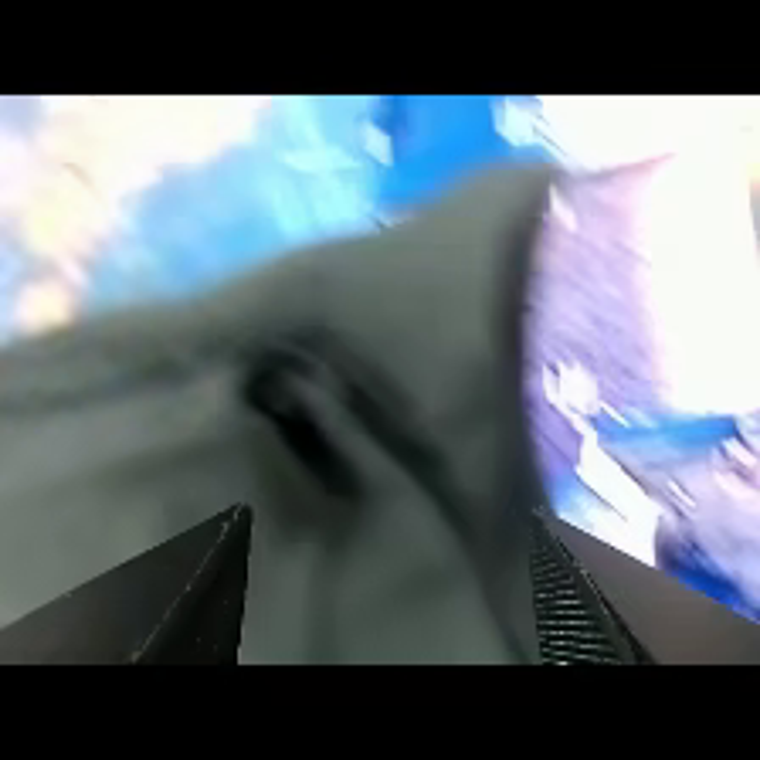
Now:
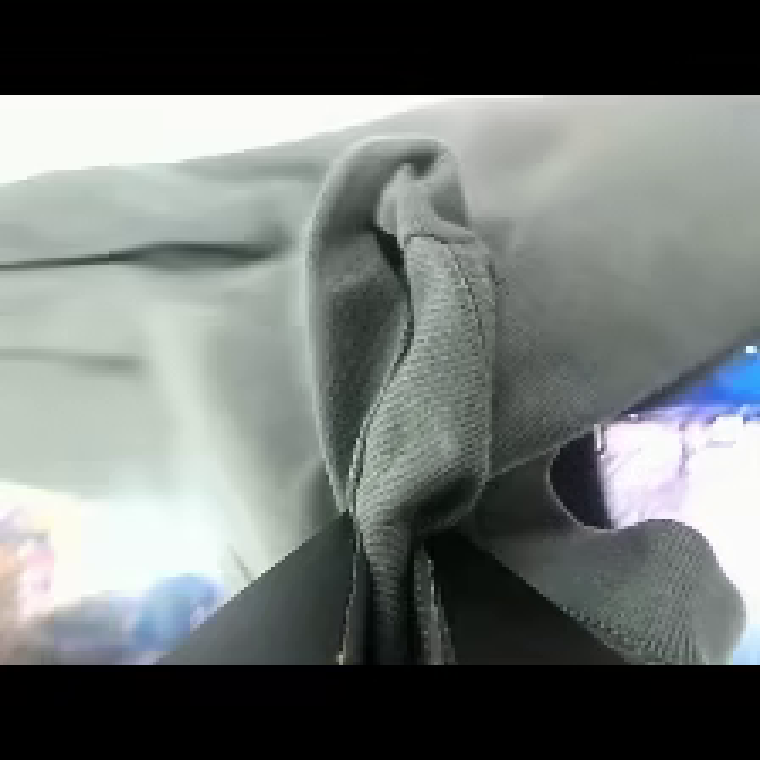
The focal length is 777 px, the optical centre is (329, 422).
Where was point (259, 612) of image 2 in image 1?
on the gripper
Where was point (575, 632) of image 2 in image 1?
on the gripper
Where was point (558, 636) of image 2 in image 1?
on the gripper
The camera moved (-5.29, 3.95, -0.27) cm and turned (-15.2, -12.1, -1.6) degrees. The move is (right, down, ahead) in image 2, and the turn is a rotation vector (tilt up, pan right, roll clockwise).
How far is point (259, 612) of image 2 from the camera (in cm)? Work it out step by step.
In image 1: it moves with the camera, so can't triangulate
Depth ≈ 11.6 cm
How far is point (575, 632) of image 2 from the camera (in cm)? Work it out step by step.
In image 1: it moves with the camera, so can't triangulate
Depth ≈ 11.1 cm
